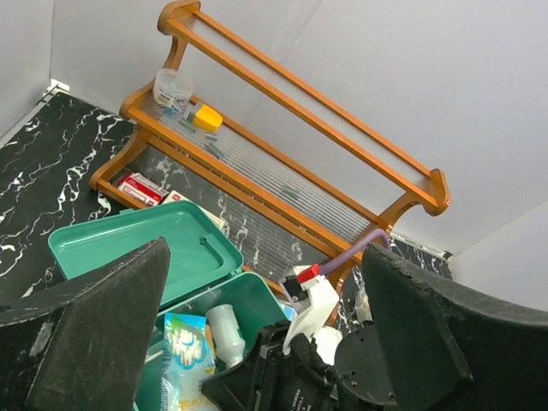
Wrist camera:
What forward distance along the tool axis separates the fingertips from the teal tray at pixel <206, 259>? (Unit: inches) 7.0 in ahead.
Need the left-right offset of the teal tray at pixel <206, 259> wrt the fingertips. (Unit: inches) Looks like 3.5 in left.
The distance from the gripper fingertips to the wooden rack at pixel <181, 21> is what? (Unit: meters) The fingertips are 0.447 m from the wooden rack at pixel <181, 21>.
